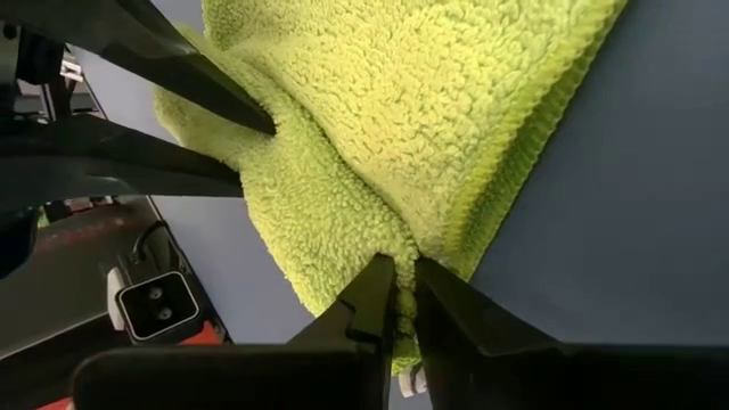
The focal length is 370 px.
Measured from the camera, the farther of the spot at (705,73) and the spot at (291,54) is the spot at (291,54).
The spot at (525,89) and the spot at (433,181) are 3.0 centimeters apart.
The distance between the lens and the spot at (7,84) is 11.7 centimeters.
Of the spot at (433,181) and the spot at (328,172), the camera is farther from the spot at (328,172).
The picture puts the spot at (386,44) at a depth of 9.9 centimeters.
